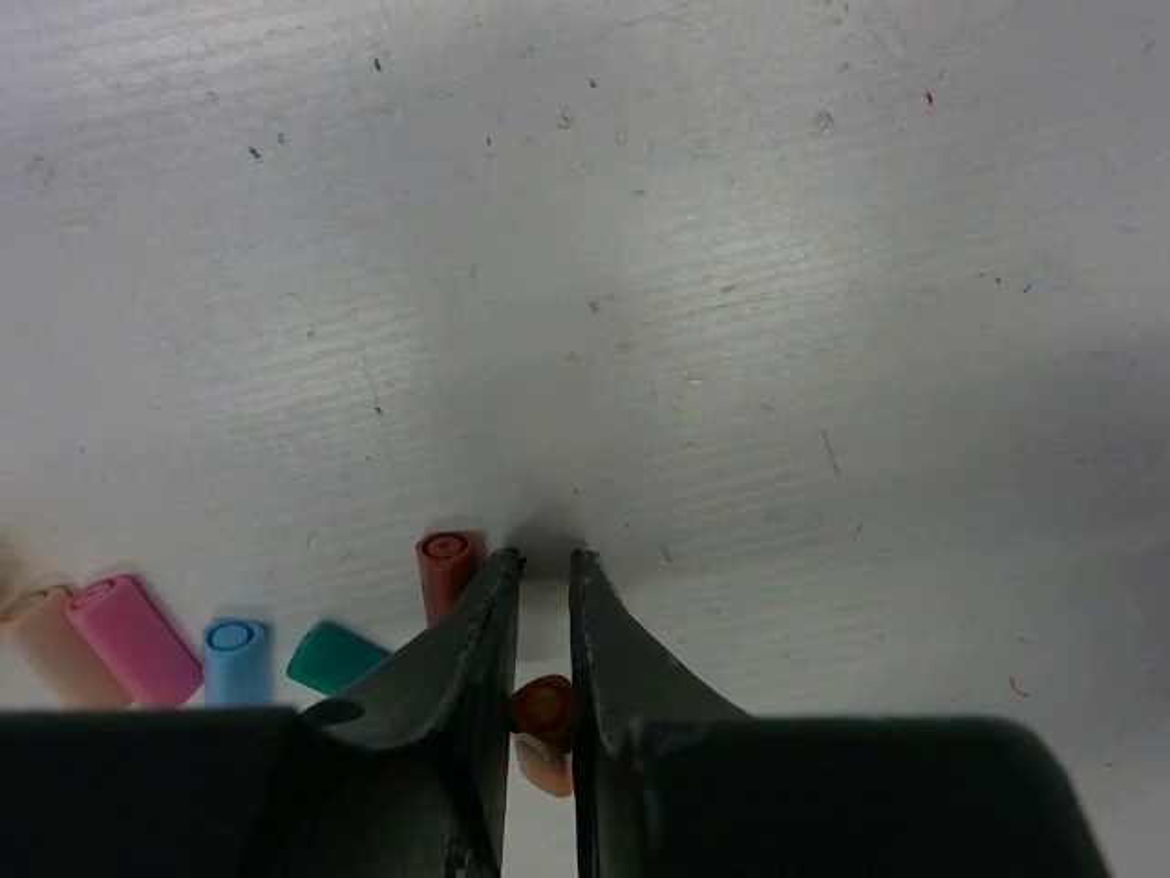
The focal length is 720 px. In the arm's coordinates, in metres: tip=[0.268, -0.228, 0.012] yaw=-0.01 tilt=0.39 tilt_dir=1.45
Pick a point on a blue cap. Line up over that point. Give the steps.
Blue cap: pixel (238, 677)
Spot straight below the gripper: (556, 555)
Gap right in the image ≈ -0.068 m
Gap up in the image ≈ -0.026 m
Image right, in the arm's axes = (cos(yaw), sin(yaw)) = (cos(-0.01), sin(-0.01)) = (1.000, -0.010)
Image up, in the arm's axes = (-sin(yaw), cos(yaw)) = (0.010, 1.000)
Move = gap right × image right + gap up × image up = -0.068 × (1.000, -0.010) + (-0.026) × (0.010, 1.000) = (-0.068, -0.025) m
New position = tip + move = (0.268, -0.228) + (-0.068, -0.025) = (0.200, -0.253) m
Length of the move = √((-0.068)² + (-0.025)²) = 0.072 m
Lined up before moving (within 0.02 m)? 0.072 ≥ 0.02, so no
